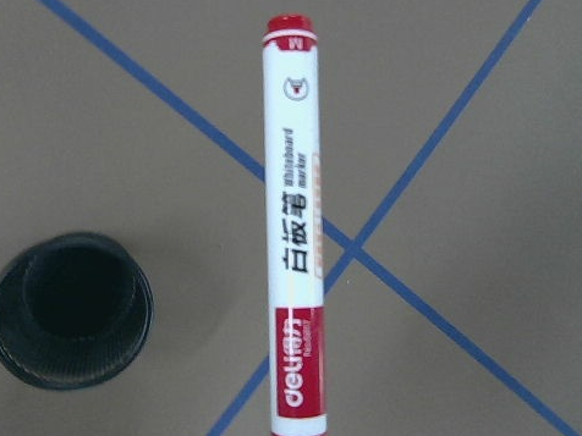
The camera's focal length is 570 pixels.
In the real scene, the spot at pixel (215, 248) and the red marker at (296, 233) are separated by 31.5 cm, point to point.
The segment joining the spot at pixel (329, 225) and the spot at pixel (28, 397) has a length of 27.1 cm.
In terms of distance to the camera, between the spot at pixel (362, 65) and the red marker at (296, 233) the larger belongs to the spot at pixel (362, 65).
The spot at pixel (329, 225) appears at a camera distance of 48.3 cm.
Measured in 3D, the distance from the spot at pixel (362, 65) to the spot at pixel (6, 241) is 31.8 cm.
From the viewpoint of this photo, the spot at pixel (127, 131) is 43.3 cm away.
